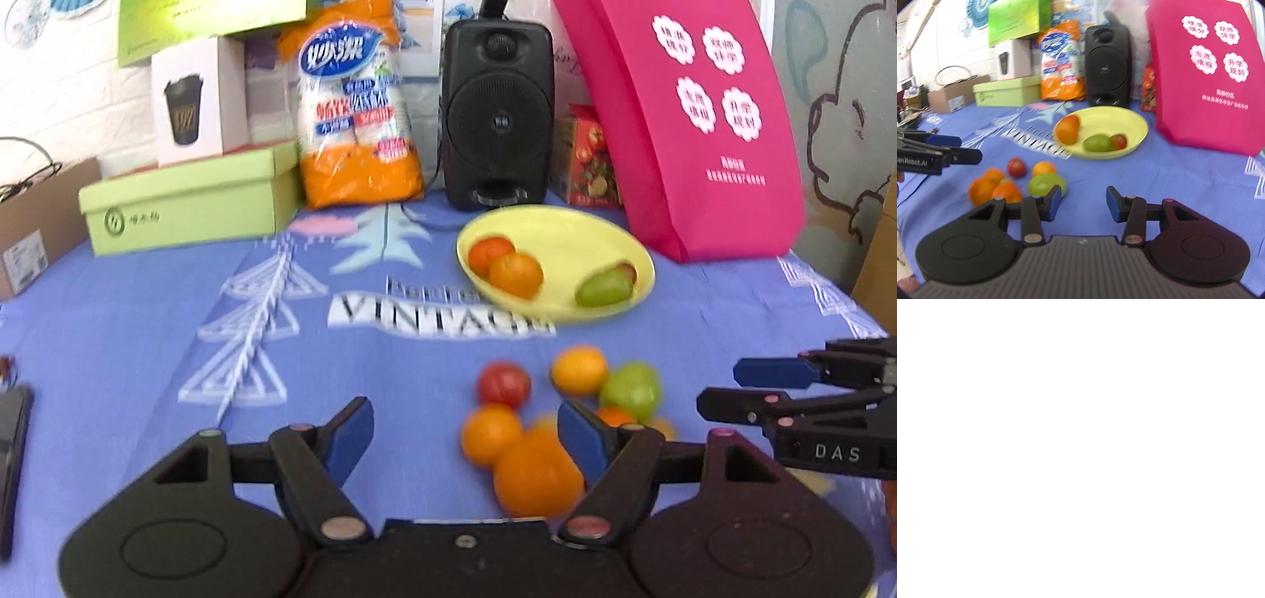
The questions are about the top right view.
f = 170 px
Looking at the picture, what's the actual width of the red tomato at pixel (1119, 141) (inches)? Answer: About 1.1 inches
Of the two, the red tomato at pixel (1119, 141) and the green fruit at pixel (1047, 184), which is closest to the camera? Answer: The green fruit
